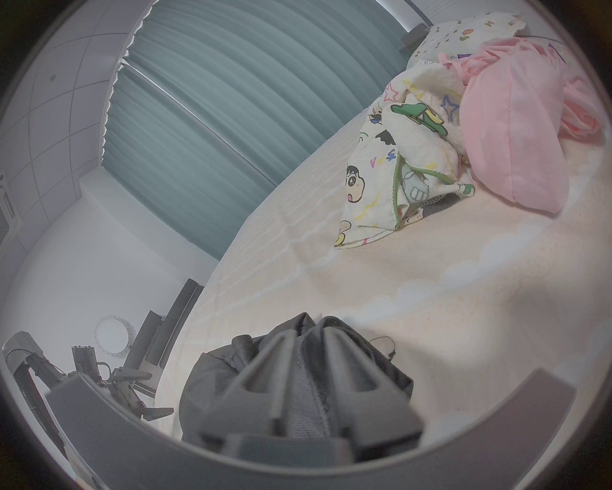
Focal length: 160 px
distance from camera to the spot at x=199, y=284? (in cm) Roughly 205 cm from the viewpoint.
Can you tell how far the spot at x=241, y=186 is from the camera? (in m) 1.56 m.
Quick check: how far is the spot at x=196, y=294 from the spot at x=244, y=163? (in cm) Just about 177 cm.
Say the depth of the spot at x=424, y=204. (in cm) 11 cm from the camera.
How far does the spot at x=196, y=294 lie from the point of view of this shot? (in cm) Maybe 192 cm.
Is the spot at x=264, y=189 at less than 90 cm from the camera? nope
